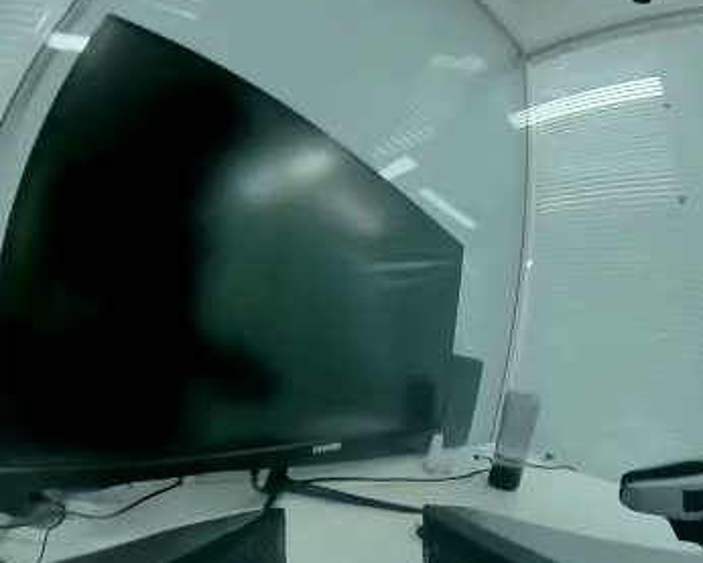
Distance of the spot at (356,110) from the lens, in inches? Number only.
23.9
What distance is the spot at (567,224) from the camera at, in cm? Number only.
88.6
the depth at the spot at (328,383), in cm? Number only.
32.1
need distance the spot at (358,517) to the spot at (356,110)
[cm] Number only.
70.9
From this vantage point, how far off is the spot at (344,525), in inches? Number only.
12.0
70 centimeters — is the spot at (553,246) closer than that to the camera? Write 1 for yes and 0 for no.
0
